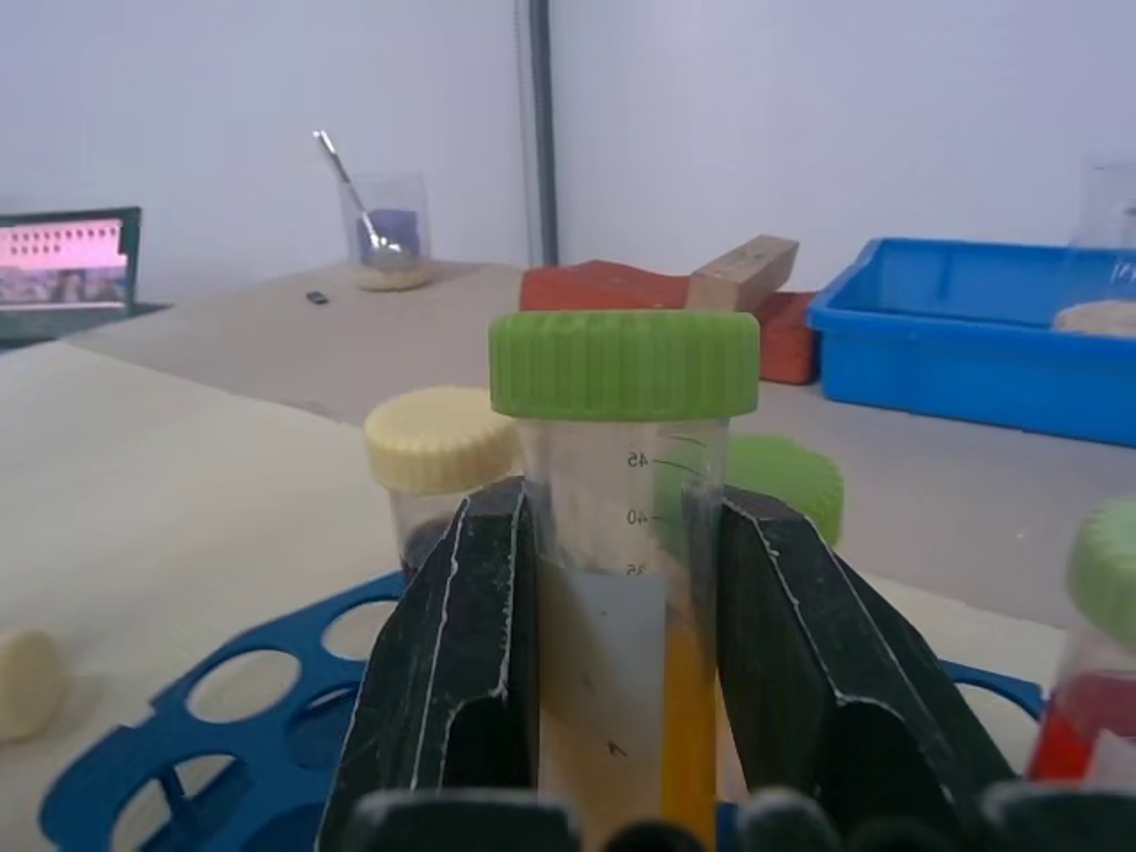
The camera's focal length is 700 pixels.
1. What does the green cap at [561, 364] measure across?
The physical width of the green cap at [561, 364] comes out to 11mm.
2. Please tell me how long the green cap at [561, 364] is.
The overall length of the green cap at [561, 364] works out to 29mm.
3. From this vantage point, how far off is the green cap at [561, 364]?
Looking through the camera, the green cap at [561, 364] is about 74mm away.
